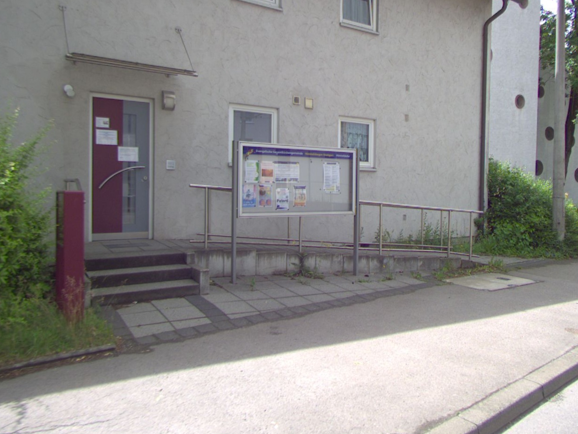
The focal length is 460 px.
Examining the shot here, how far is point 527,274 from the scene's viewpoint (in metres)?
8.02

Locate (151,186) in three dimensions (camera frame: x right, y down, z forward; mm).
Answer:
(-2183, -472, 7392)

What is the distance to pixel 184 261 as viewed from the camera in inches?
242

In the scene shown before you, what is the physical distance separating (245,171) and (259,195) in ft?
1.26

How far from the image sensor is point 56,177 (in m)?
6.61

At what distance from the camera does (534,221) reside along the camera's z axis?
10835 mm

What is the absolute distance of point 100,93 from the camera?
6.94 metres

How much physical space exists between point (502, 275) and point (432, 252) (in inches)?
54.3

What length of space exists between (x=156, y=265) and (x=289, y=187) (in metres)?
2.11

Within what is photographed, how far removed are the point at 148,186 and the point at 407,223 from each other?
223 inches

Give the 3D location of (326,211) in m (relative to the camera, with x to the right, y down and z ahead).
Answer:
(0.56, -0.08, 6.97)

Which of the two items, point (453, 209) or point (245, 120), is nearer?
point (245, 120)

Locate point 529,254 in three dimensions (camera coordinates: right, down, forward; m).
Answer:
(5.26, 0.78, 10.14)

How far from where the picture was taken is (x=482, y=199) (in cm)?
1150

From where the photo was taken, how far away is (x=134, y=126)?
726 centimetres

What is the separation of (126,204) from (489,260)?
21.9 feet

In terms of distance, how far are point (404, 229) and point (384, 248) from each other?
1.38 metres

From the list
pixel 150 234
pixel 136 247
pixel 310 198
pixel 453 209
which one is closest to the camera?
pixel 136 247

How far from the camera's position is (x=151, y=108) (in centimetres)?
735

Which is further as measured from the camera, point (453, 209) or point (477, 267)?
point (453, 209)

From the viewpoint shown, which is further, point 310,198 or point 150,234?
point 150,234

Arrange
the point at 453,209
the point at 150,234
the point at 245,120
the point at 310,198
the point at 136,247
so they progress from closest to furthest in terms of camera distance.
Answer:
the point at 136,247
the point at 310,198
the point at 150,234
the point at 245,120
the point at 453,209

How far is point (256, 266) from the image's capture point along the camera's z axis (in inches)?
268
